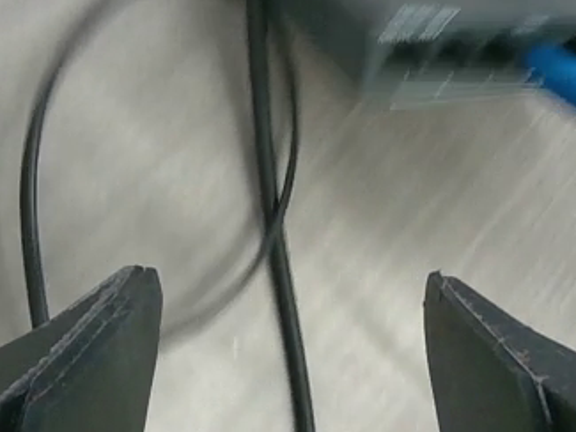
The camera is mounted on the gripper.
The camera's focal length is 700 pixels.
Prompt: Answer this for the image: the spot at pixel 75,156 closer to the camera than the spot at pixel 321,154? (Y/N)
Response: Y

Prompt: Which sits closer to the camera, the switch port @ 447,54 or the spot at pixel 151,94, in this frame?
Response: the switch port @ 447,54

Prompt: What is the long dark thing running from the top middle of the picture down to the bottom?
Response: It is a thick black cable.

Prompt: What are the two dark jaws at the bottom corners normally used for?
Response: Gripping and picking things up

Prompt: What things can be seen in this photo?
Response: Black cables, a grey box with openings, a blue object at the box, a pale surface and two dark gripper fingers

